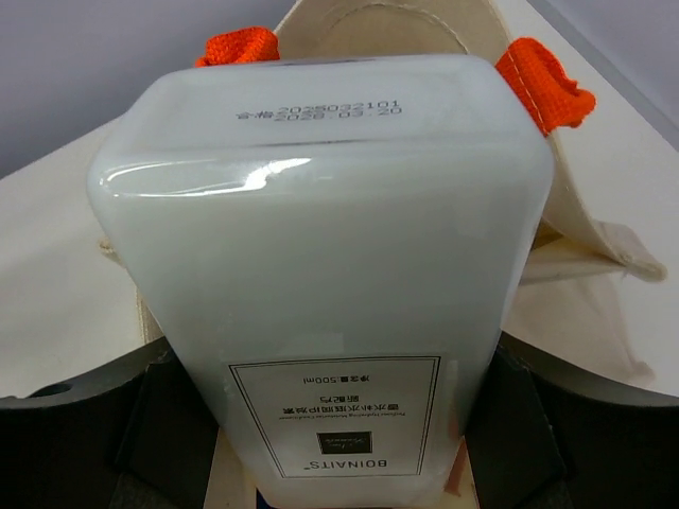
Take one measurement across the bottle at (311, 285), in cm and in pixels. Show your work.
True span ~ 6.8 cm
Edge pixels: (141, 292), (518, 277)
Apparent span = sqrt((518 - 141)**2 + (292 - 277)**2) = 377 px
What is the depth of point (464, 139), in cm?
6.2
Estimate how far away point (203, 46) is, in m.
0.506
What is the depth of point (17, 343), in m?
0.410
